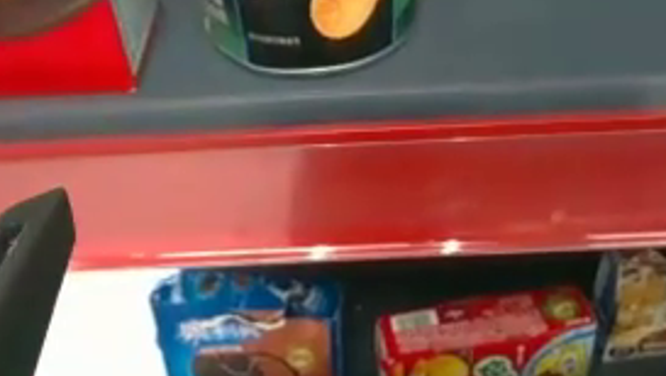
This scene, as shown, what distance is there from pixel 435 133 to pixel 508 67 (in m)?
0.03

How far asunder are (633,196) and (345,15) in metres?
0.10

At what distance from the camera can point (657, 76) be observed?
22.4 centimetres

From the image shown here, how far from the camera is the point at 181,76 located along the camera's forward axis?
23.4 centimetres

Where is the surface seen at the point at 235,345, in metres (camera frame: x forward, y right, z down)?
(0.547, -0.068, 0.110)

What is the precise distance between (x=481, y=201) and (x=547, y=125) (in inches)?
1.07

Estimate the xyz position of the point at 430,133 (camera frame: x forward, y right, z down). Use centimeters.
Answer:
(21.9, 2.6, -1.4)

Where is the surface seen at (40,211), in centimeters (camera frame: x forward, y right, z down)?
(11.5, -4.2, 0.3)

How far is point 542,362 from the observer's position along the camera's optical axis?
53.8cm

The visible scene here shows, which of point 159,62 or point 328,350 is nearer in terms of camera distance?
point 159,62

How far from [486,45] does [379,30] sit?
3.3cm

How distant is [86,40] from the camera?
0.720ft

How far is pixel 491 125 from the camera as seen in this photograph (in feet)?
0.72

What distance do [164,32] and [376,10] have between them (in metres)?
0.07

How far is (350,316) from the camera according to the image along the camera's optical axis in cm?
57.5

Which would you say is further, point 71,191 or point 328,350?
point 328,350

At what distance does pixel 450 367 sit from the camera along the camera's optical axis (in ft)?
1.73

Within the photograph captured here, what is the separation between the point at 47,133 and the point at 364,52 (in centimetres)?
9.2

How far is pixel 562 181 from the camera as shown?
0.23m

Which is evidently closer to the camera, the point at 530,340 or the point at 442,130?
the point at 442,130

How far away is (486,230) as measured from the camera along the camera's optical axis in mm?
232
